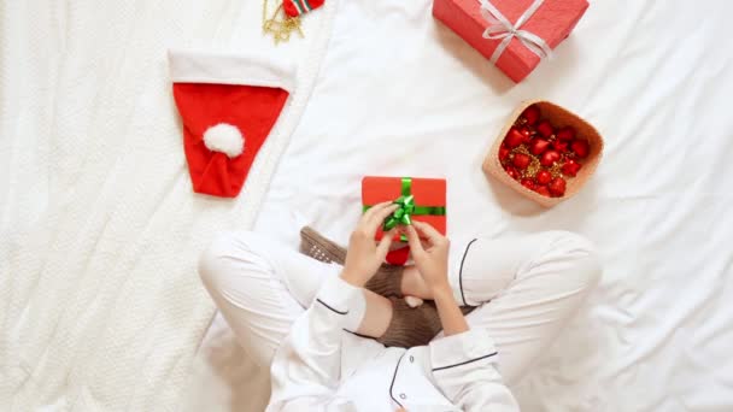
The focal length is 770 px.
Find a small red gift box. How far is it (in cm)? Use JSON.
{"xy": [404, 189], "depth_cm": 153.3}
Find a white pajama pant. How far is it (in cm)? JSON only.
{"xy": [478, 278], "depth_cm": 146.9}
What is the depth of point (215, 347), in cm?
155.7
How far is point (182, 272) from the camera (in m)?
1.581
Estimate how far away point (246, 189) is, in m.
1.616
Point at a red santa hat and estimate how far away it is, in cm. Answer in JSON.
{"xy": [227, 113], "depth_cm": 162.5}
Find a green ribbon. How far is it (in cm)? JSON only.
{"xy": [408, 209], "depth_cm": 140.4}
